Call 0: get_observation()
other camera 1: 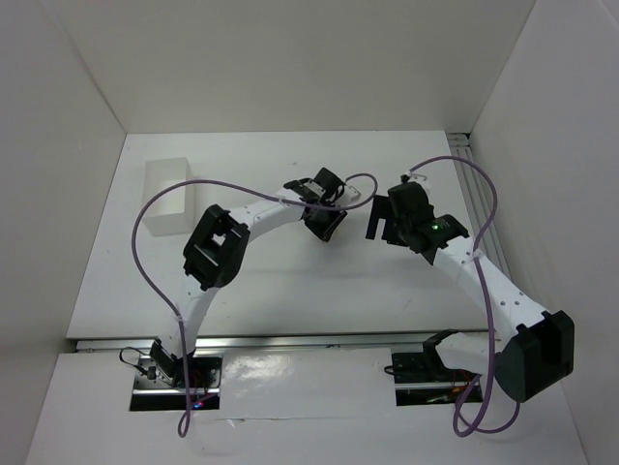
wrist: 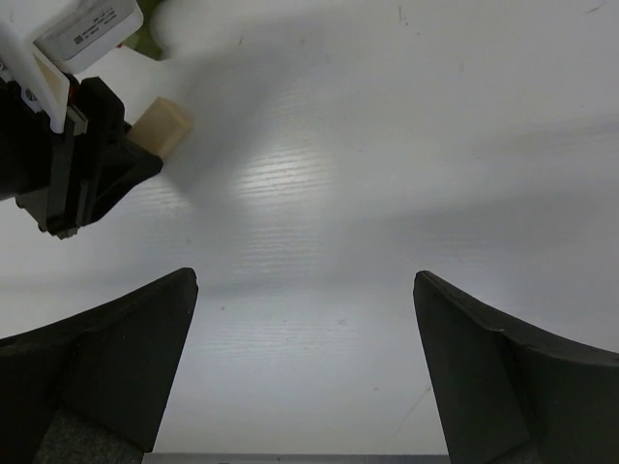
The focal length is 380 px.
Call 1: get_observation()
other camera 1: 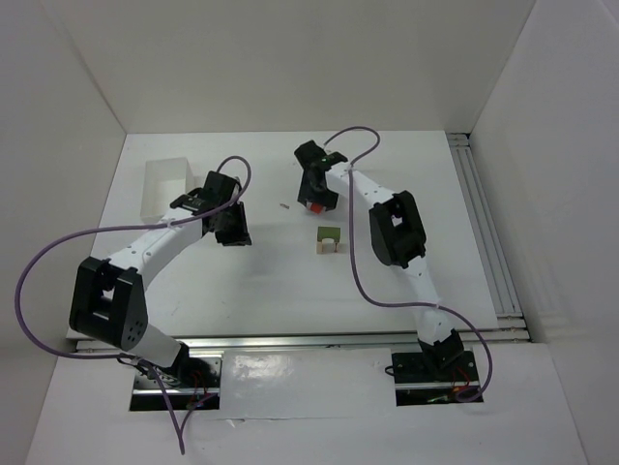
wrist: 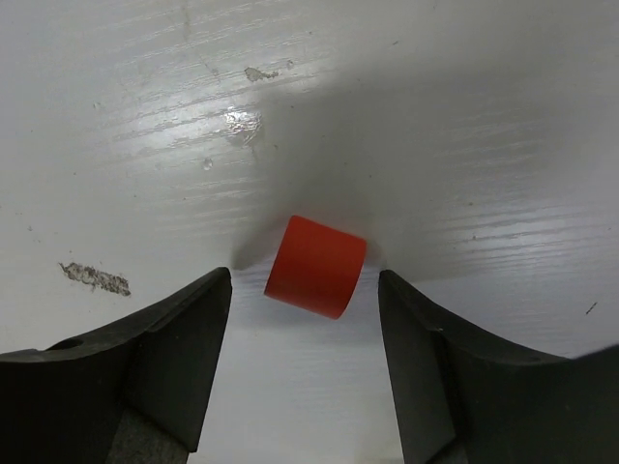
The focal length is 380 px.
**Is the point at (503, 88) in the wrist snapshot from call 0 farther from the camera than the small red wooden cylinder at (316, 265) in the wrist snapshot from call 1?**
yes

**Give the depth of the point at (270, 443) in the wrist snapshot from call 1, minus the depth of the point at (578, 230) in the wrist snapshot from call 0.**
-6.2 cm

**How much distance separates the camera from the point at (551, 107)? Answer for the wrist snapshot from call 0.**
25.3 cm

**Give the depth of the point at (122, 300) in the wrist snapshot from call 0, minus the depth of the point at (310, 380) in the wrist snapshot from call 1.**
-7.2 cm

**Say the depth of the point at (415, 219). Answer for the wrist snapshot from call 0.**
28.0 cm

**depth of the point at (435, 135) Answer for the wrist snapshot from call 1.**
12.5 cm

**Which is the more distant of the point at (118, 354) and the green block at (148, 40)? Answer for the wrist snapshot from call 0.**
the green block at (148, 40)

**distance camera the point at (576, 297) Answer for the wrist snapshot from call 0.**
26.9 cm

